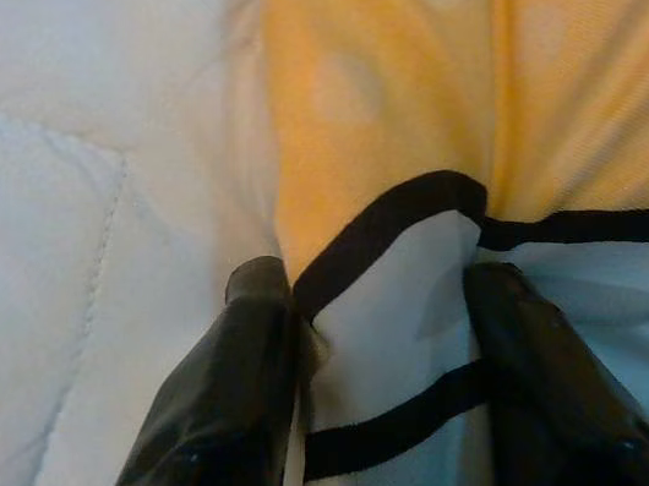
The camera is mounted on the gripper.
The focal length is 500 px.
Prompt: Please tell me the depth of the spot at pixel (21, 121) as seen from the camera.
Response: 9.9 centimetres

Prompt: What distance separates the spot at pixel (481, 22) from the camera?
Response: 8.1 centimetres

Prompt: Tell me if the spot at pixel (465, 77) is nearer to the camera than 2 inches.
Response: No

